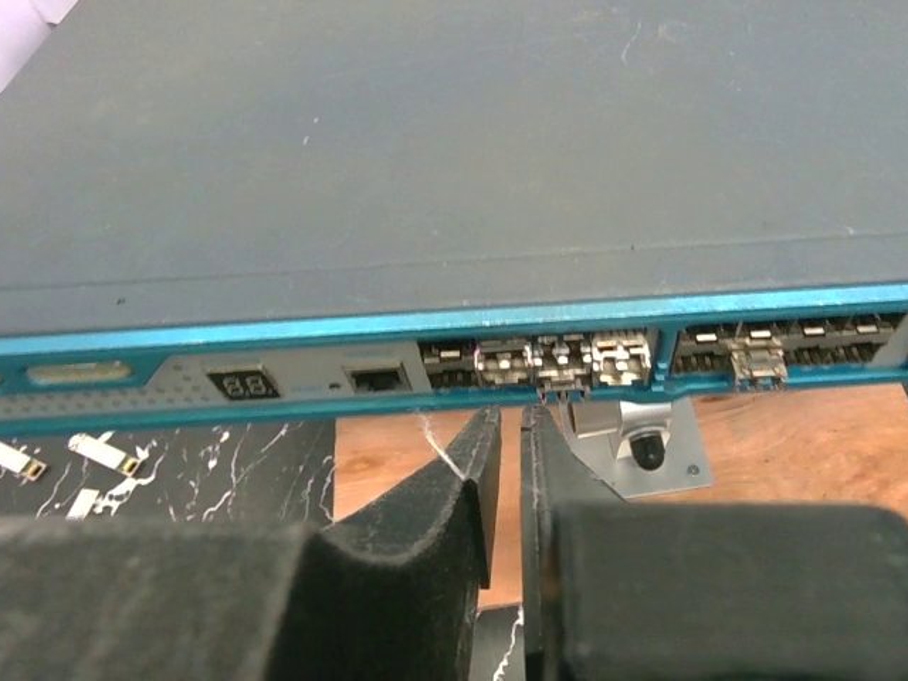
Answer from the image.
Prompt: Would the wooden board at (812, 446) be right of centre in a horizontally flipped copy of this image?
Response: No.

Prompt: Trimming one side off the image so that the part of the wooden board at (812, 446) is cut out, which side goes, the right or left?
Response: Right.

